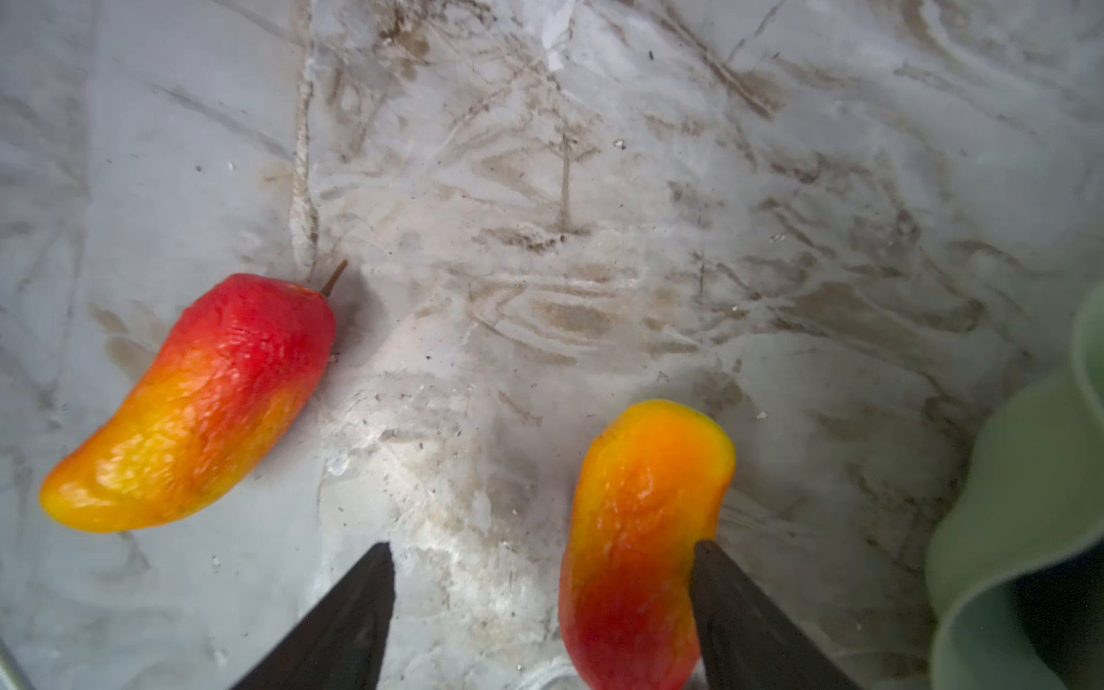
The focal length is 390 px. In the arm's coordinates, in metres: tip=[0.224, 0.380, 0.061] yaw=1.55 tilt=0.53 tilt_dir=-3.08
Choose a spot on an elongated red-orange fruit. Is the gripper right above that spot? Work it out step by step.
Elongated red-orange fruit: pixel (216, 401)
Going straight down, the gripper lands at: (546, 500)
Error right in the picture ≈ -0.088 m
Error up in the picture ≈ 0.036 m
Picture right, in the arm's axes = (cos(yaw), sin(yaw)) = (cos(1.55), sin(1.55)) = (0.021, 1.000)
Picture up, in the arm's axes = (-sin(yaw), cos(yaw)) = (-1.000, 0.021)
Move = error right × picture right + error up × picture up = -0.088 × (0.021, 1.000) + 0.036 × (-1.000, 0.021) = (-0.038, -0.087) m
New position = tip + move = (0.224, 0.380) + (-0.038, -0.087) = (0.186, 0.293) m
Length of the move = √((-0.038)² + (-0.087)²) = 0.095 m
Lined up (within 0.02 m)? 0.095 ≥ 0.02, so no
